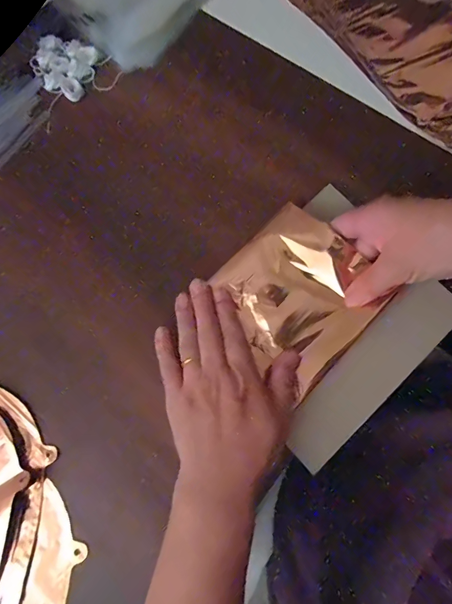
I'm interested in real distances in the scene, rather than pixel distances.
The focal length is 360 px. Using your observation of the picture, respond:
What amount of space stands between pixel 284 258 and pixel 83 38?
1.070ft

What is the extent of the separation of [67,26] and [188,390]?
1.321ft

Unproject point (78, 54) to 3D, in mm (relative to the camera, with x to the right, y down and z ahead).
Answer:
(-156, -262, 381)

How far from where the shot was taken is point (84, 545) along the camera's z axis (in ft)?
0.897

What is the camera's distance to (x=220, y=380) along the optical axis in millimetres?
266

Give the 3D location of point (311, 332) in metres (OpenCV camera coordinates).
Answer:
(0.072, 0.026, 0.301)

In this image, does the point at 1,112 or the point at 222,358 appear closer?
the point at 222,358

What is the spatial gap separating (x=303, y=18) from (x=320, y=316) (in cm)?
33.7

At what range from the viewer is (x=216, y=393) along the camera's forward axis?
262 mm

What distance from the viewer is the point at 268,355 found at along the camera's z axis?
298 mm

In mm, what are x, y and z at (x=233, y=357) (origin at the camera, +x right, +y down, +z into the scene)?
(7, 43, 275)

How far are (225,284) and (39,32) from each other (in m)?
0.342

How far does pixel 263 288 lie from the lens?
308mm

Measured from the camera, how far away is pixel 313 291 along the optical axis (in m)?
0.302

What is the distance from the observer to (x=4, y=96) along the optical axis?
0.376 metres

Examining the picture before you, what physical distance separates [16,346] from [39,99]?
0.838 ft

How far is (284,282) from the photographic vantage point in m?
0.306

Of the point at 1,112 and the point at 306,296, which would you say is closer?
the point at 306,296

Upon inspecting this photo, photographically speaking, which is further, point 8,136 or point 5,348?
point 8,136

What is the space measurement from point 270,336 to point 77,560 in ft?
0.735

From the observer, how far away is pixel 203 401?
263 millimetres
